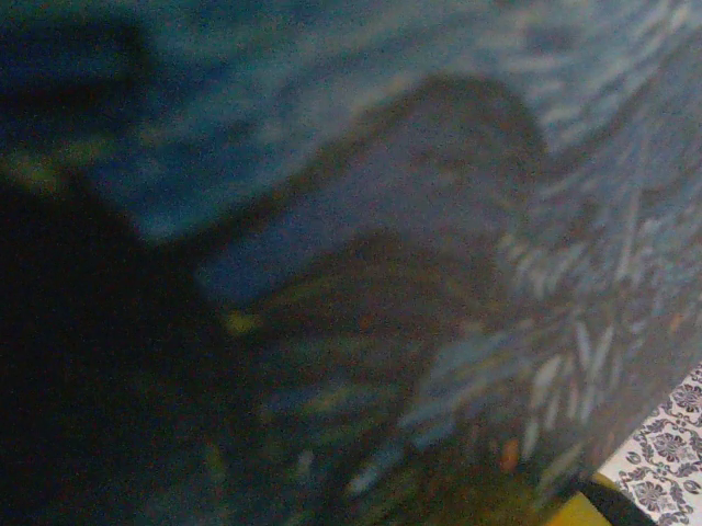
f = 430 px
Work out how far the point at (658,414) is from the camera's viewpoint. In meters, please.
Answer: 0.494
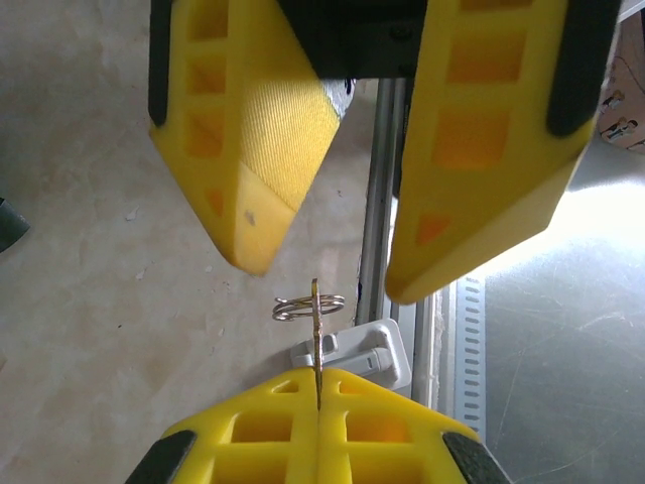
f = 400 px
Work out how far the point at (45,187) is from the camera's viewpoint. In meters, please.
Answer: 0.316
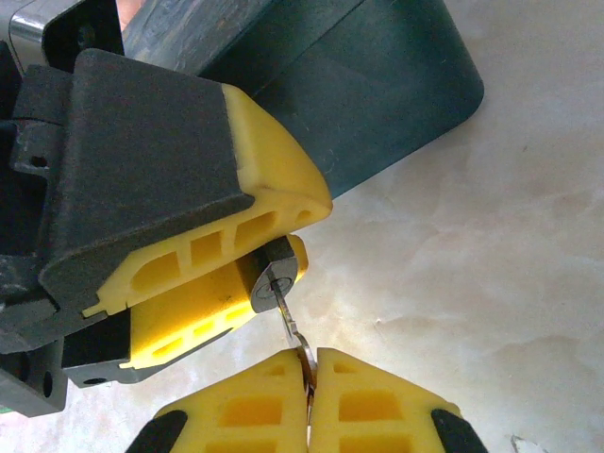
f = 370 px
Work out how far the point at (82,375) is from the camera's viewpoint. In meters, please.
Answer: 0.095
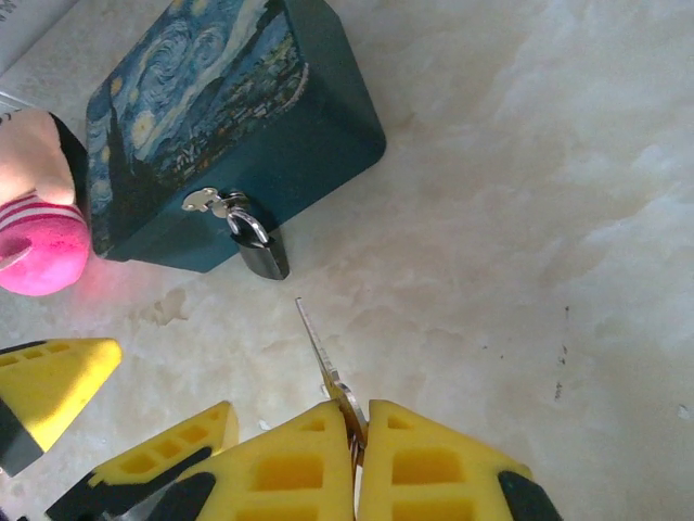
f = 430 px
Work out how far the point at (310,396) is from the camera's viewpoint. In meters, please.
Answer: 0.238
